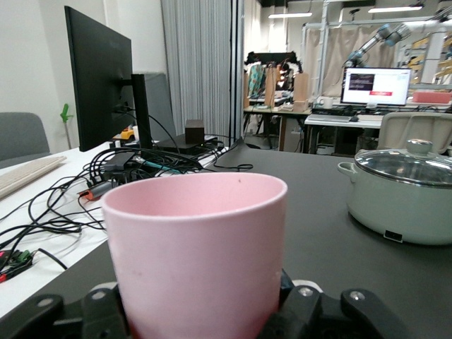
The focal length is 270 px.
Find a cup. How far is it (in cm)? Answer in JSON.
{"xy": [196, 239], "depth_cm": 7.7}
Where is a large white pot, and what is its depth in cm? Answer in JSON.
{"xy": [399, 197], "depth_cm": 52.0}
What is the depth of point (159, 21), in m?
2.412
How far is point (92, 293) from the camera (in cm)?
11.7
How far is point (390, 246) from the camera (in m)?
0.541
